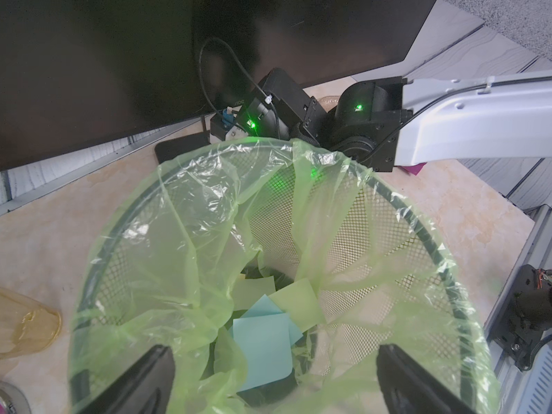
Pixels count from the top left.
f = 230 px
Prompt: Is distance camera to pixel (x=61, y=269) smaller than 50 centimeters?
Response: yes

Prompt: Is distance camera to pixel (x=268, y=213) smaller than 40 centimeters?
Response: yes

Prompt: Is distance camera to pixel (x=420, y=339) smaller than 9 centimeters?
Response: no

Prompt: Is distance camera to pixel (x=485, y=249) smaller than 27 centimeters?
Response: no

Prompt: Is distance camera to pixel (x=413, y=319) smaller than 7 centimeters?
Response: no

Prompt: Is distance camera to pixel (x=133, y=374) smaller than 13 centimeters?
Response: yes

